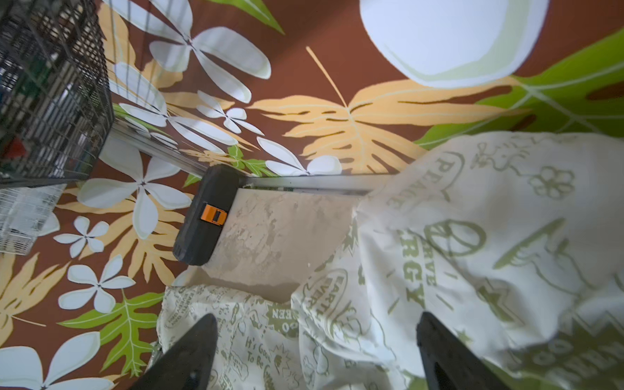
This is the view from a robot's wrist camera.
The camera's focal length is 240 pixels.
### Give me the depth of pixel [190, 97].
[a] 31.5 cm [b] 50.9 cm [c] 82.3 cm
a

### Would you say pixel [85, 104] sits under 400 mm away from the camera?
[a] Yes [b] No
a

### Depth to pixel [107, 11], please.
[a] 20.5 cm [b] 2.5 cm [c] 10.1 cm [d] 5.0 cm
a

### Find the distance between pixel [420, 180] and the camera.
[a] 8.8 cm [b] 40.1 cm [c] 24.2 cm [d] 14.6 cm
d

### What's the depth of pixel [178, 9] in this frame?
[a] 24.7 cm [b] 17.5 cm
b

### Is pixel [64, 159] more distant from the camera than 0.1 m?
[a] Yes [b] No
a

